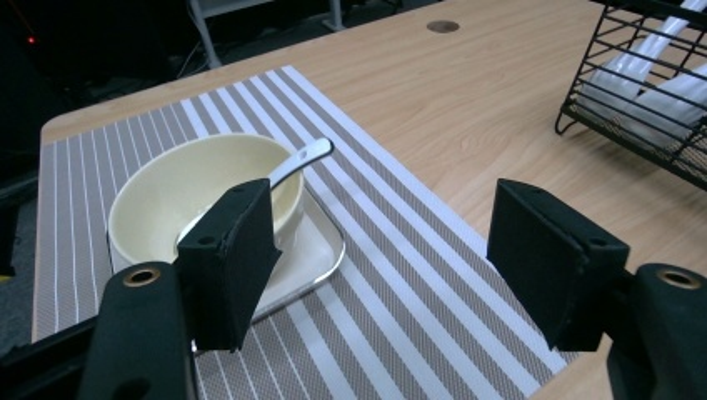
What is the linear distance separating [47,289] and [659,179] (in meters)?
0.494

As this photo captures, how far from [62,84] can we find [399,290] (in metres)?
1.986

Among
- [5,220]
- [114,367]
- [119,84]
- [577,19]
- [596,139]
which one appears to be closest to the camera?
[114,367]

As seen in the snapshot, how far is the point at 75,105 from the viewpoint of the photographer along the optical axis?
158.7 cm

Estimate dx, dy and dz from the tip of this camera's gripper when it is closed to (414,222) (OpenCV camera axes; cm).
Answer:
(3.8, 1.6, 17.6)

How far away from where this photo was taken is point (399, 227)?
11.21 inches

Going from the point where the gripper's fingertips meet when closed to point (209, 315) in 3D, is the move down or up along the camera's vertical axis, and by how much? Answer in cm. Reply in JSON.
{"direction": "down", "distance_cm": 2.2}

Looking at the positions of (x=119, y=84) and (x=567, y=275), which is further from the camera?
(x=119, y=84)

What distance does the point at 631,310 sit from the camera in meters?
0.065

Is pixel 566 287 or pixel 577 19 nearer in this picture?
pixel 566 287

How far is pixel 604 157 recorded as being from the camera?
0.327m

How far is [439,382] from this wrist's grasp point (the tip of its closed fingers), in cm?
14.4

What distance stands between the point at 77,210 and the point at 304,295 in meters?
0.232

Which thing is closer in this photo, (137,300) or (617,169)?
(137,300)

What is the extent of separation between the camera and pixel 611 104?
0.293 metres

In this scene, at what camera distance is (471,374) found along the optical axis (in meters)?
0.208

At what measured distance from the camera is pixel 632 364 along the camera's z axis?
64 millimetres

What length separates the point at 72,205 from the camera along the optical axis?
326 millimetres

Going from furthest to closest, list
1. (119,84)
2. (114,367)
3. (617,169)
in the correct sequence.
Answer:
(119,84), (617,169), (114,367)

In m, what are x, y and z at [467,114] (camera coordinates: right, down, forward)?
(0.122, -0.092, 0.387)

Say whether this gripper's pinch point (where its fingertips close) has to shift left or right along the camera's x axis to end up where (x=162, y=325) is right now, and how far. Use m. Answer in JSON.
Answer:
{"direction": "left", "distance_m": 0.040}

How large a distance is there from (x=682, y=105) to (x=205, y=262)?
0.331m

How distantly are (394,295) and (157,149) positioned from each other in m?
0.294

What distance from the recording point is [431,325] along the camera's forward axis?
0.229 metres

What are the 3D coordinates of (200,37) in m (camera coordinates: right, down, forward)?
(-0.805, -0.861, 1.899)

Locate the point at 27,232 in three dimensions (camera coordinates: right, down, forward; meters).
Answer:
(-1.104, 0.109, 1.216)

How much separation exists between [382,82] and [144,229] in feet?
1.034
